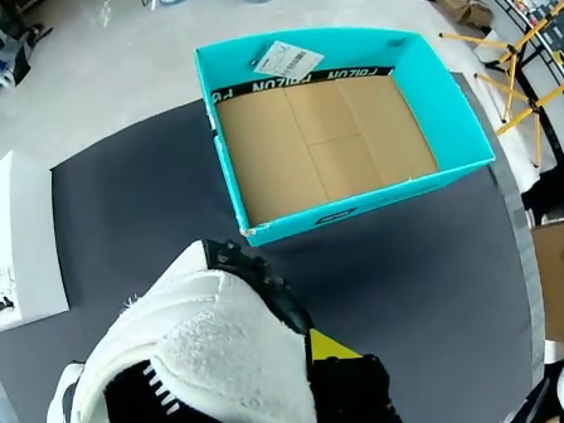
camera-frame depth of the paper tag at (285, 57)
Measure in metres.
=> 0.395 m
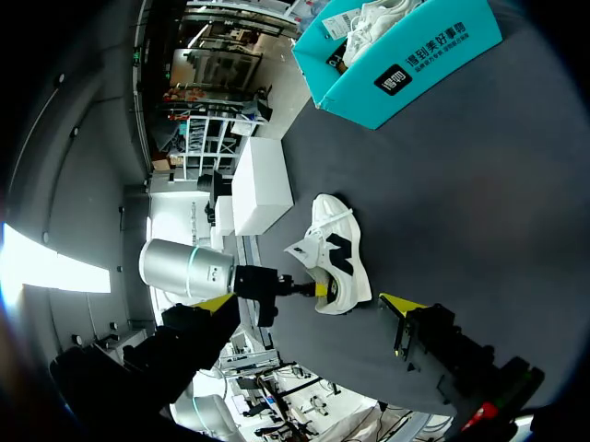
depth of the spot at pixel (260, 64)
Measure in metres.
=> 3.441 m
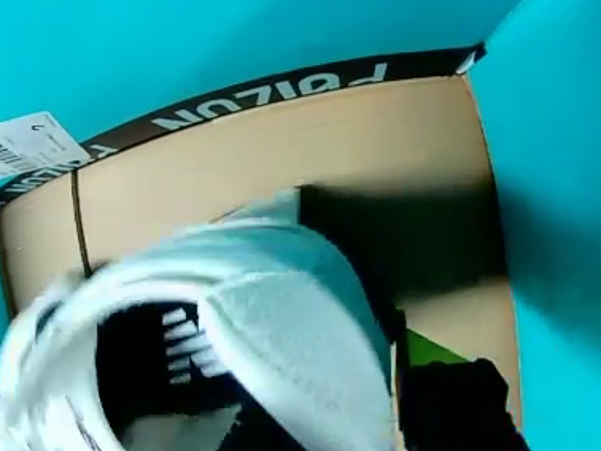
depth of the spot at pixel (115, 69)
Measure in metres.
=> 0.093 m
